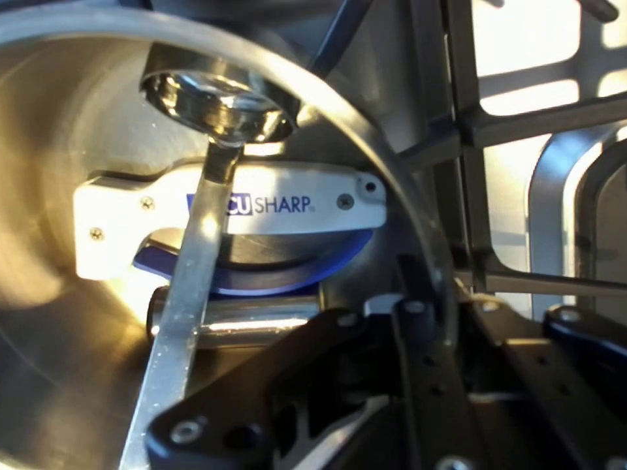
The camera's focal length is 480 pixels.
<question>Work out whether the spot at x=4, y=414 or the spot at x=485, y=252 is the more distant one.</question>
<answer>The spot at x=485, y=252</answer>
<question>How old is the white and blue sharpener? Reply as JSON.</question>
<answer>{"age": null, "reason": "can't tell from the photo"}</answer>
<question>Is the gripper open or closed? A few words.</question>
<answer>Can't tell for sure</answer>
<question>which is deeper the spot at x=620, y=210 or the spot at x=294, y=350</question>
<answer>The spot at x=620, y=210</answer>
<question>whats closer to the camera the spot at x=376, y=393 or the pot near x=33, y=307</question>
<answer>The spot at x=376, y=393</answer>
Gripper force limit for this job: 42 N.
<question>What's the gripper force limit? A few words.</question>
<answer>42 N</answer>
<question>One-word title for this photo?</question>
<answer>Kitchenware</answer>
